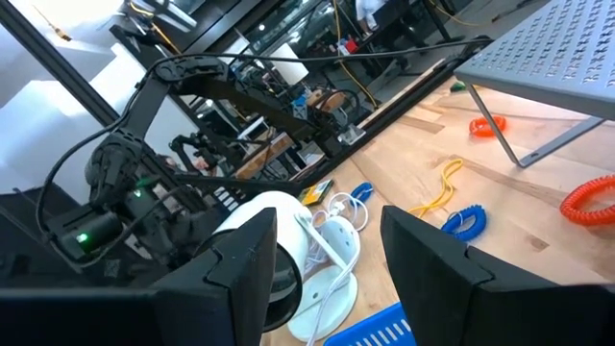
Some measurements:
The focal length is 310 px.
The along-axis distance from the fingertips to the grey metal stand at pixel (536, 153) works out to 24.1 centimetres.
For the jaws to reach the blue tray at pixel (382, 330), they need to travel 5.0 centimetres right, 14.9 centimetres down and 9.3 centimetres forward.
With respect to the fingers, the grey metal stand at pixel (536, 153) is located on the right.
